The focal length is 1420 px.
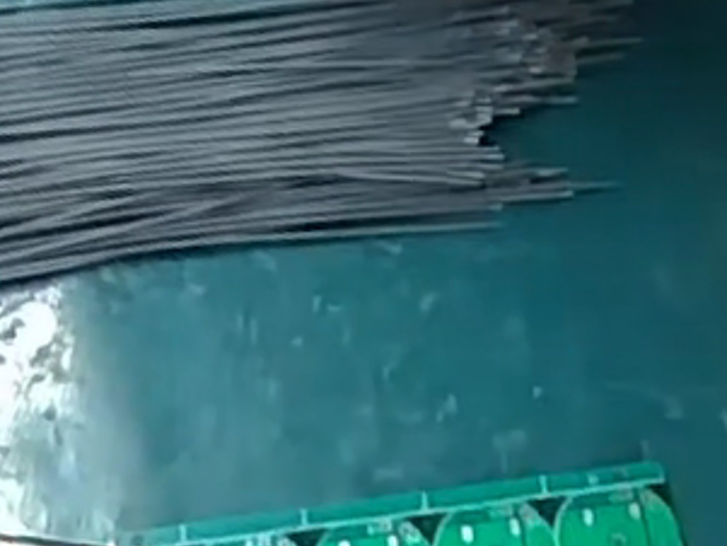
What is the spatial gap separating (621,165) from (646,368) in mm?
45

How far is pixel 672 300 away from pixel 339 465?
0.076 meters

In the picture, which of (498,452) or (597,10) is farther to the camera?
(597,10)

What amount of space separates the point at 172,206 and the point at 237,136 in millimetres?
22

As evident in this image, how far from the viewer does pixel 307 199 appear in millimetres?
298

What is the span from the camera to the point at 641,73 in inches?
12.26

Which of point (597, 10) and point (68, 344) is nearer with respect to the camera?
point (68, 344)

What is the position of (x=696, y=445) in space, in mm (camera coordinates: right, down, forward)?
(63, 33, 276)

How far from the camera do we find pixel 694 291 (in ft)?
0.957

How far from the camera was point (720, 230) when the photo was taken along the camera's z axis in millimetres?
297

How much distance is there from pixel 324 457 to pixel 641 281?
0.074 meters

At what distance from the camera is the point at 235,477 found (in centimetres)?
27.7

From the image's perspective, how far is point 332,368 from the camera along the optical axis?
0.286m

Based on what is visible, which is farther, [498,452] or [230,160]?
[230,160]

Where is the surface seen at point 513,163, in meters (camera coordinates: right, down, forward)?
(0.032, -0.023, 0.300)

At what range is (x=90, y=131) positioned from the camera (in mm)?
310

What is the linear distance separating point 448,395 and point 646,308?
4.5 centimetres

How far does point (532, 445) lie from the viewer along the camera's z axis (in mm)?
275

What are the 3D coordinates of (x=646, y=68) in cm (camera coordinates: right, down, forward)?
(6.2, -4.5, 31.2)

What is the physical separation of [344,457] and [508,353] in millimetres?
39

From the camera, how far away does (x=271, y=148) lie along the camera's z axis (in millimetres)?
304
